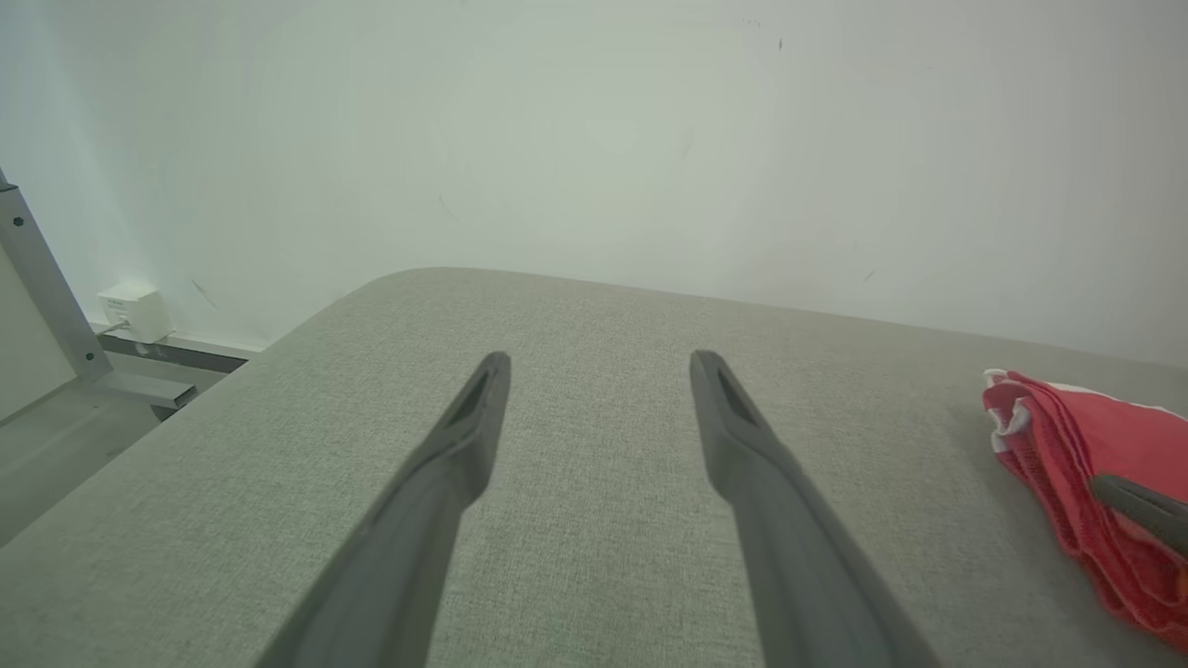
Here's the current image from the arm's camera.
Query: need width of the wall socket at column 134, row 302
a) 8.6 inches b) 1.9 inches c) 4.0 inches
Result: c
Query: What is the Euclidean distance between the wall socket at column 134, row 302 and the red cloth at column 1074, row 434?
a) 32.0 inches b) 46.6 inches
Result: b
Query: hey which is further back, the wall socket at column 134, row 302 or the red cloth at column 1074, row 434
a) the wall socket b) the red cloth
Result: a
